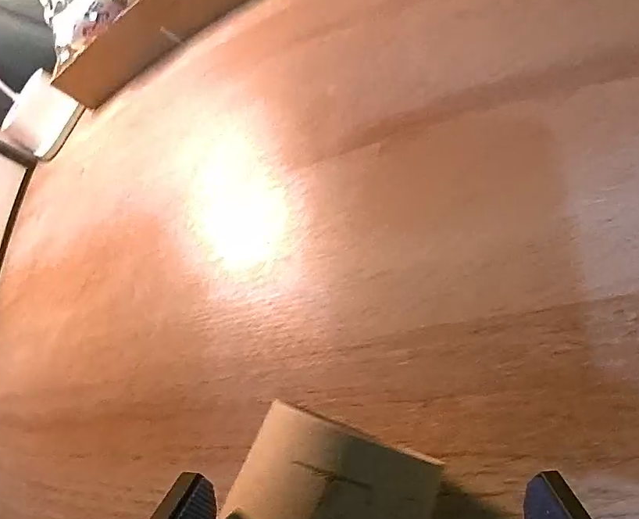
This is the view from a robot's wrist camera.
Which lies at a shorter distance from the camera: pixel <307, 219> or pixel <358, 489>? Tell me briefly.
Pixel <358, 489>, by the look of it.
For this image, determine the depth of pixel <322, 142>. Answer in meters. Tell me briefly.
0.245 m from the camera.
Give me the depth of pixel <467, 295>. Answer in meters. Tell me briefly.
It's 0.167 m away.
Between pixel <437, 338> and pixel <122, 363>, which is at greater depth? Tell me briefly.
The farther one is pixel <122, 363>.
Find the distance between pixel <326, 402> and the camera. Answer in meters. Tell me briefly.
The camera is 0.180 m from pixel <326, 402>.
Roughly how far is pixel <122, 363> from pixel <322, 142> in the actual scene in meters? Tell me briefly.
Approximately 0.170 m.
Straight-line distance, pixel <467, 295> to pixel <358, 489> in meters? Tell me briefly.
About 0.088 m apart.
